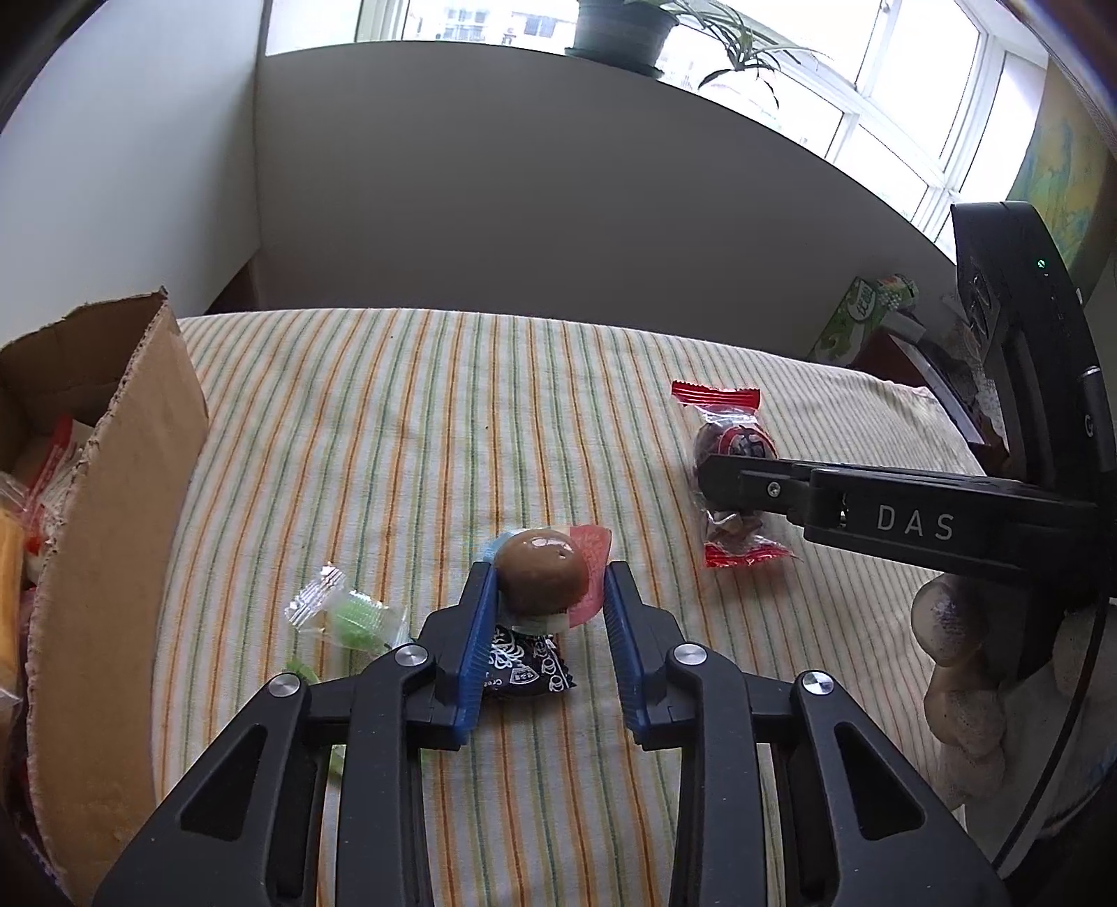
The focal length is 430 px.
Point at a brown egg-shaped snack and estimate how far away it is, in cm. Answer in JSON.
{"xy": [541, 568], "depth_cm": 11.1}
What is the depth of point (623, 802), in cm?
9.5
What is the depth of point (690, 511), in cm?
17.0
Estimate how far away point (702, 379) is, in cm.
23.2
